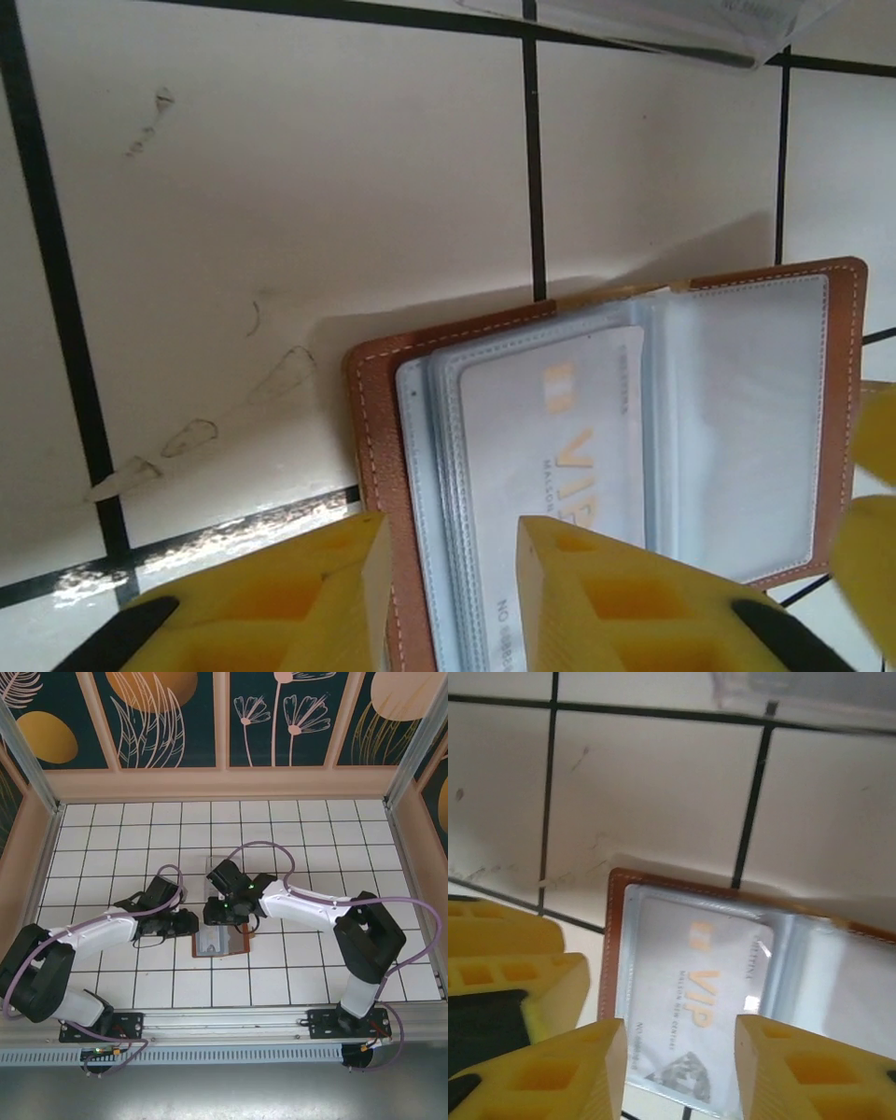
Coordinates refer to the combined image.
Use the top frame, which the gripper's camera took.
Q: Where is the open brown leather card holder seen at 829,420 left-right relative to the gripper fingers, and how far?
A: Right: 0.119 m.
Q: How much more must the gripper move forward for its fingers to be level with the open brown leather card holder seen at 829,420?
A: 0.076 m.
